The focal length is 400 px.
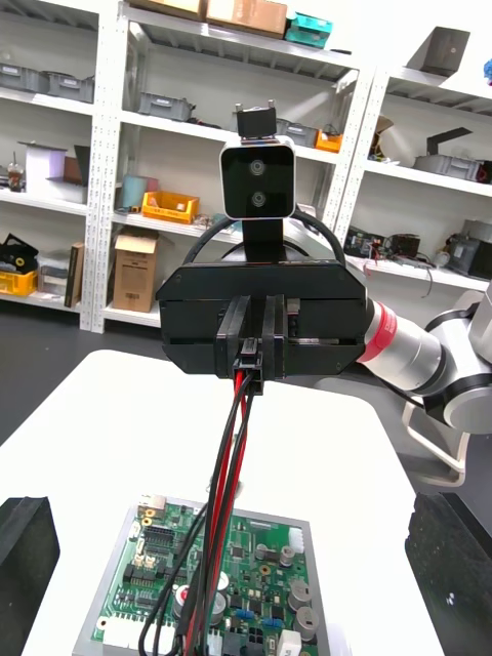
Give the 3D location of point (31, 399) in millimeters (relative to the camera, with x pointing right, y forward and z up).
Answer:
(-952, 1800, -328)

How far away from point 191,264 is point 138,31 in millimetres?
2542

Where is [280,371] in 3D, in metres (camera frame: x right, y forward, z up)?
(0.017, 0.177, -0.020)

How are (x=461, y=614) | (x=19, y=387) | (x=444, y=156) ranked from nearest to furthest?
(x=461, y=614) < (x=19, y=387) < (x=444, y=156)

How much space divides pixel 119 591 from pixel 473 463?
7.209ft

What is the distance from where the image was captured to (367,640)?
1.551ft

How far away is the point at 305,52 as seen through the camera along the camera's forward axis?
2052 mm

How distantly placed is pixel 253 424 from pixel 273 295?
0.66 m

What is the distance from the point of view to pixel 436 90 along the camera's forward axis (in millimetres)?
2210

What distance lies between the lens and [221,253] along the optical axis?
274.5cm

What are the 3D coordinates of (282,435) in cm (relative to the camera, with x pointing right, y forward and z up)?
(8.2, 83.2, -22.5)

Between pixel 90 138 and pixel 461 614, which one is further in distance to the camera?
pixel 90 138

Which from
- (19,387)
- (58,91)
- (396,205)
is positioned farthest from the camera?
(396,205)

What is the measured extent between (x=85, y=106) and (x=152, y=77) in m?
0.60

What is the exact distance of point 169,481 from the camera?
652 mm

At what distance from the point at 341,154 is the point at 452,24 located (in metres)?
0.89

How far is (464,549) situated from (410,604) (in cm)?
58.2

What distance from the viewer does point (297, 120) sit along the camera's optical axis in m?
2.56

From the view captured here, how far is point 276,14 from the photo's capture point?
1952mm

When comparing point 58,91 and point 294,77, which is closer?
point 58,91

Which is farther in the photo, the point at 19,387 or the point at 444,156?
the point at 444,156

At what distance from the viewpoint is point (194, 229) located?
2.42 metres

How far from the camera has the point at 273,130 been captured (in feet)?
0.73
